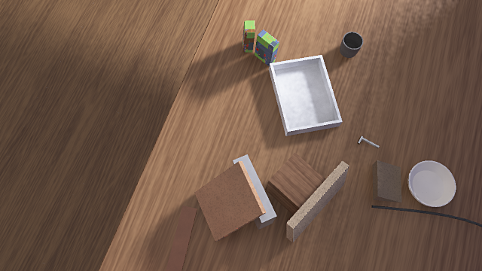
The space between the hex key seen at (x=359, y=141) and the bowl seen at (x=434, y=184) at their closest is 7.8 cm.
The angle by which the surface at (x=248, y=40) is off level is 90 degrees.
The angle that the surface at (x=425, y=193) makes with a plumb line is 90 degrees.
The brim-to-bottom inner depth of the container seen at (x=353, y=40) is 3.9 cm.
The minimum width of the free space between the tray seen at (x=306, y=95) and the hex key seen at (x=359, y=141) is 4.8 cm.
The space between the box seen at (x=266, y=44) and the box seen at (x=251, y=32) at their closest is 0.8 cm.
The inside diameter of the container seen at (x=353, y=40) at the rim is 4.1 cm.
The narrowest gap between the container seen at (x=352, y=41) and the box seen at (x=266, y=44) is 14.9 cm.
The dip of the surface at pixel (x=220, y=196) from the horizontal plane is 44 degrees.
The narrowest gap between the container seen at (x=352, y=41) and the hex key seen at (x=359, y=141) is 18.8 cm.
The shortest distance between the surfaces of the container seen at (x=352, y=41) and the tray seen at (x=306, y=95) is 5.1 cm.
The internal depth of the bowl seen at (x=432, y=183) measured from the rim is 1.9 cm.
